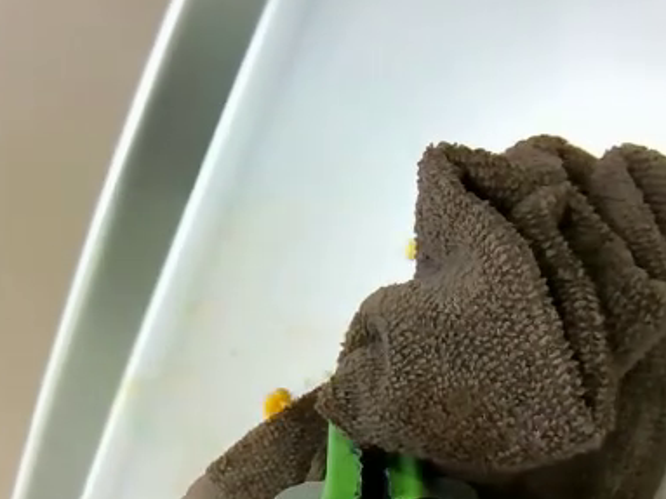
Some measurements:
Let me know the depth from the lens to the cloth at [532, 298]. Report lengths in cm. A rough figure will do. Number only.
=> 10
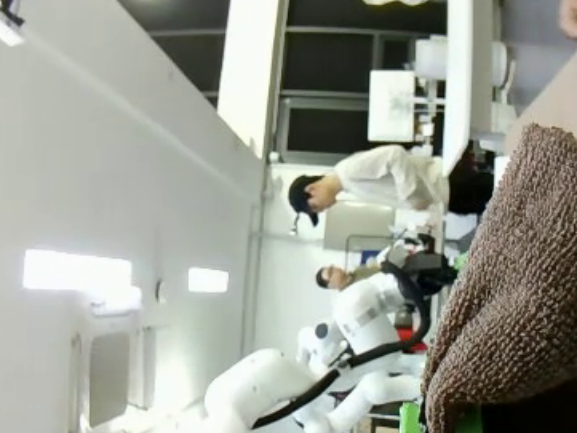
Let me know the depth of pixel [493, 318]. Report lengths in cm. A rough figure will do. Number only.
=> 11
